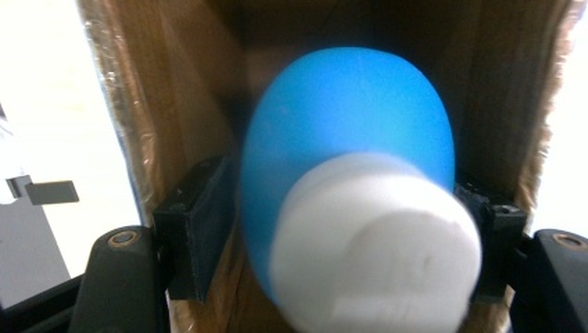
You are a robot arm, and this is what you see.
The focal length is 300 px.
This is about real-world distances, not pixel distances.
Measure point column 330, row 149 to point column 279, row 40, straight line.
Roughly 16.7 cm
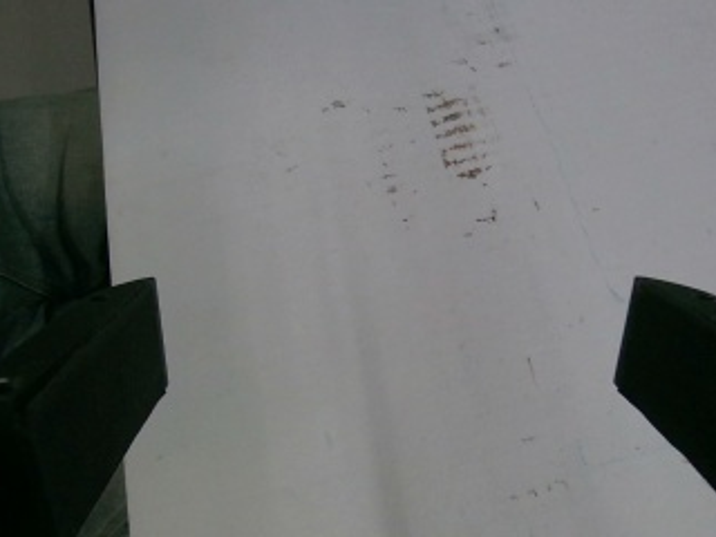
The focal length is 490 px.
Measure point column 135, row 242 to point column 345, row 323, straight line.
Roughly 14.1 cm
